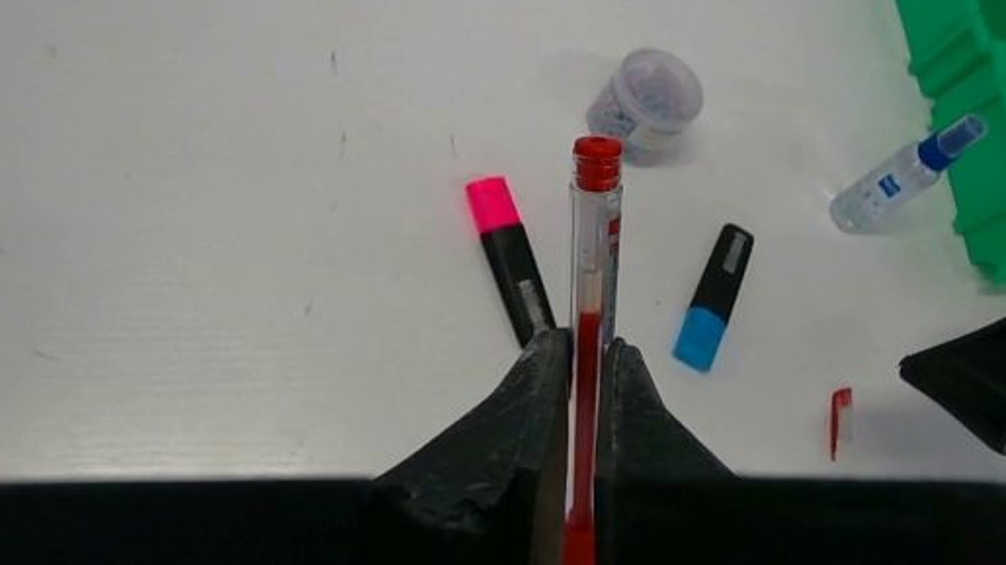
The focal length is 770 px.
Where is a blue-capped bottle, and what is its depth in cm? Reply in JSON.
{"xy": [921, 161], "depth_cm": 49.0}
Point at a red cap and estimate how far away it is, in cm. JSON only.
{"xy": [491, 200], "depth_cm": 44.9}
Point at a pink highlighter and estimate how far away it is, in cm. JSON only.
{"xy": [504, 239], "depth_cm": 44.3}
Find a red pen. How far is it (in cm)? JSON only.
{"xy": [600, 155], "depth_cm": 12.2}
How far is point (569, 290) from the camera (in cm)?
46.3
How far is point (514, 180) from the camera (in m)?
0.478
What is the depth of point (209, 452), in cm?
36.3
